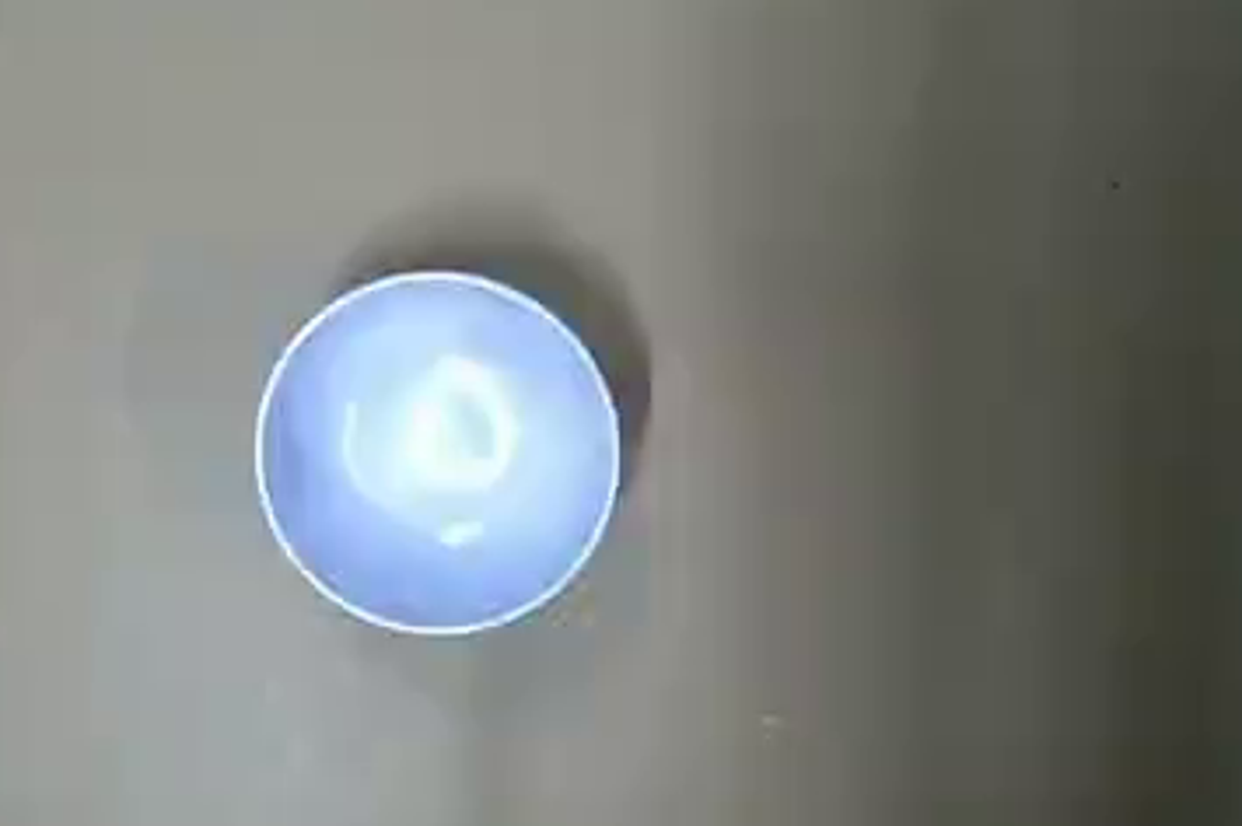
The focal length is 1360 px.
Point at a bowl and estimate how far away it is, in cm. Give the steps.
Location: (439, 442)
Edge pixels: (439, 271), (439, 635)
Size in the image = 635 − 271 = 364 px
Actual size ≈ 14.0 cm
Depth = focal length × actual size / size in the image = 1360 × 14.0 / 364 = 52.3 cm
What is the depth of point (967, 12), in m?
0.522
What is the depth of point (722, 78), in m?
0.531
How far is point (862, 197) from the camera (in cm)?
53.5
